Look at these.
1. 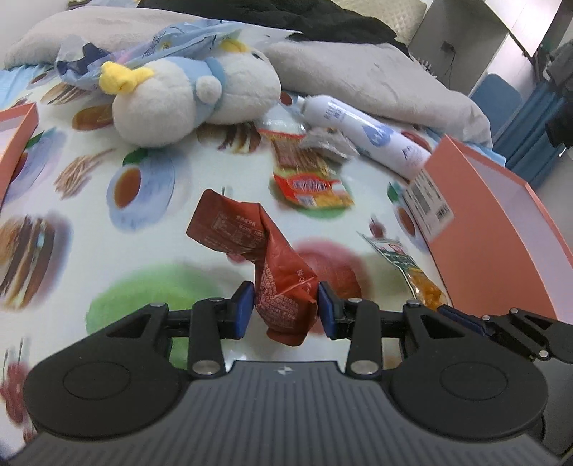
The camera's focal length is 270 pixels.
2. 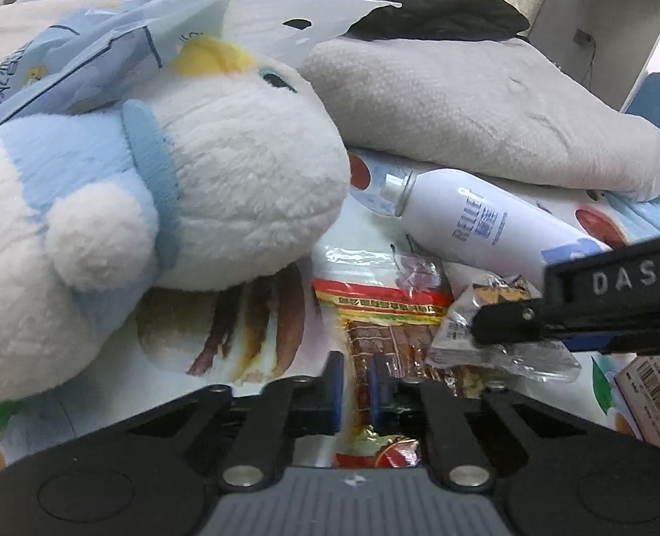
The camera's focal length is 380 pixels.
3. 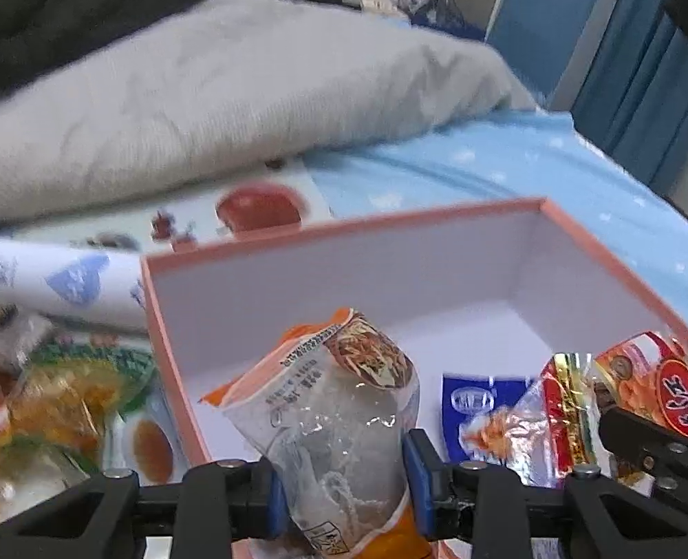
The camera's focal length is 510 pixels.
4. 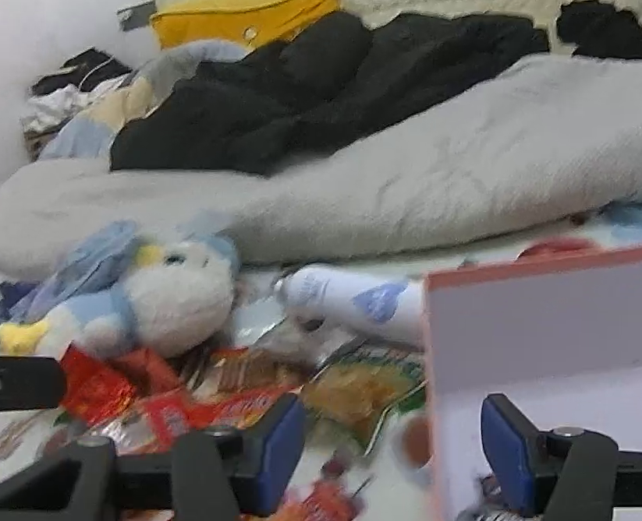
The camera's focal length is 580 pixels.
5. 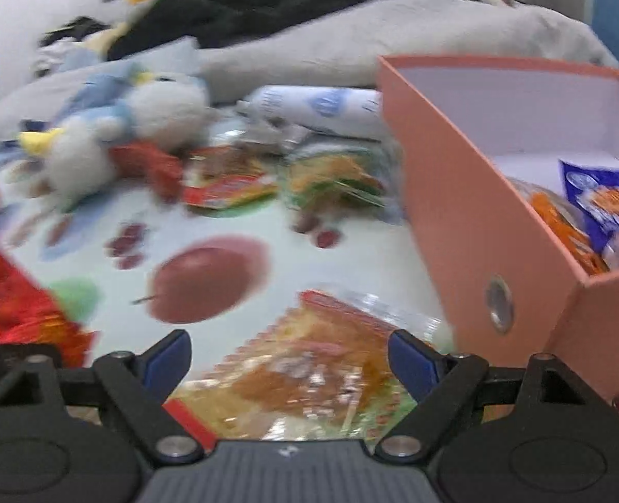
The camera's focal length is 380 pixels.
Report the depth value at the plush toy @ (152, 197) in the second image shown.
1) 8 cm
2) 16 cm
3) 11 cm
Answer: 3)
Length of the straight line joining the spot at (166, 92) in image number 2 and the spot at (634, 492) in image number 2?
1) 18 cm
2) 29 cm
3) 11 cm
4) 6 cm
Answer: 1)
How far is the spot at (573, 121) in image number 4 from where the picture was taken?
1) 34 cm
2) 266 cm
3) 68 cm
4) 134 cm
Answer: 3)
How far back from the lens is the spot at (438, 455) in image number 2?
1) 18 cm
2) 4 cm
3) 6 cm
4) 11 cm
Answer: 3)
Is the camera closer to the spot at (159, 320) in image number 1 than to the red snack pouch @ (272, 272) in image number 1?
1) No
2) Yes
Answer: 2)
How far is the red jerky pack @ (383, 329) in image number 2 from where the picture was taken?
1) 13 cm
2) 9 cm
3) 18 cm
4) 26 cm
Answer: 3)
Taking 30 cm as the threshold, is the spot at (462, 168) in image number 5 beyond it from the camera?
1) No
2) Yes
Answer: 1)
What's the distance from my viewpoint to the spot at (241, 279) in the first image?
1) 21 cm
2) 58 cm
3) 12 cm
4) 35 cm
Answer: 1)
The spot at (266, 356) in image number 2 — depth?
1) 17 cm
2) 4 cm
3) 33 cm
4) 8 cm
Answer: 1)
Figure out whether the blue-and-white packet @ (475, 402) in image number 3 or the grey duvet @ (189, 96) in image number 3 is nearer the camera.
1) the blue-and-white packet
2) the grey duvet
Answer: 1)
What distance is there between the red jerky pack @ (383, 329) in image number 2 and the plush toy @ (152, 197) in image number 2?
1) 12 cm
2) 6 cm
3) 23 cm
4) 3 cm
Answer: 1)
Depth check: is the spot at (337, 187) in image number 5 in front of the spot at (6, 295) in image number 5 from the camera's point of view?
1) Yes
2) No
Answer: 2)
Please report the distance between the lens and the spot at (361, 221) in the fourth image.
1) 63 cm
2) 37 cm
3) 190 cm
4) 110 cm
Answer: 1)
